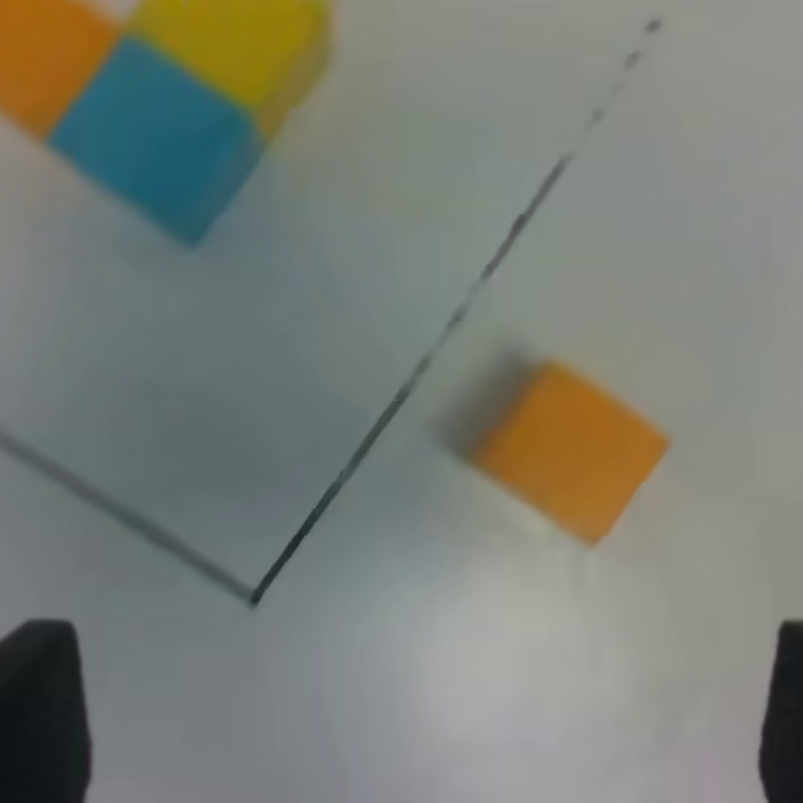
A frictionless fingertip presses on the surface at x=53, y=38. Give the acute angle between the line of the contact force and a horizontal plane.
~88 degrees
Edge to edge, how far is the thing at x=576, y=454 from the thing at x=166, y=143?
~11.4 centimeters
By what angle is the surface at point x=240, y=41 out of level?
~7 degrees
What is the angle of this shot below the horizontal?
~88 degrees
